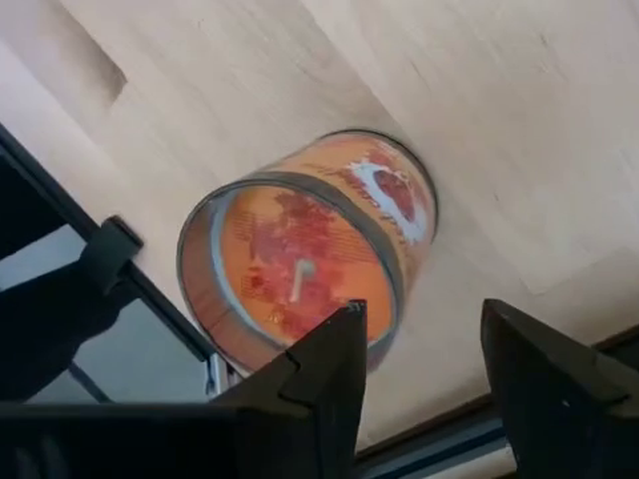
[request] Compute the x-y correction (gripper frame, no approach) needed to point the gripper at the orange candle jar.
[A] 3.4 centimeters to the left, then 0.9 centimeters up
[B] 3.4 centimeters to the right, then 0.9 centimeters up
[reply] A
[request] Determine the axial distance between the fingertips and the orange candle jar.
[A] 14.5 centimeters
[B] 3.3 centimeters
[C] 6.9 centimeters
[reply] B
